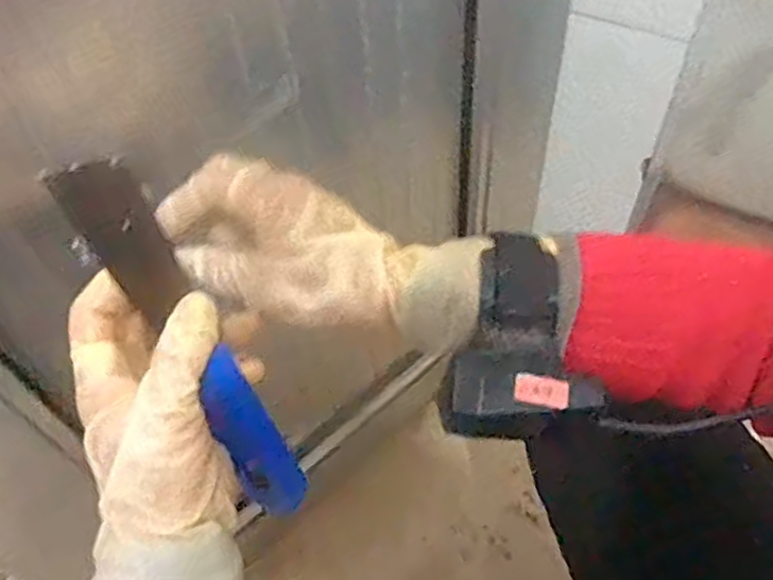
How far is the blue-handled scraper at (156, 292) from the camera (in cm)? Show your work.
Opposite edges: (75, 164), (299, 507)
Actual span ≈ 17.9 cm
Apparent span = √((299 - 75)² + (507 - 164)²) = 410 px
Focal length ≈ 730 px
Distance = focal length · actual span / apparent span = 730 · 17.9 / 410 = 31.9 cm
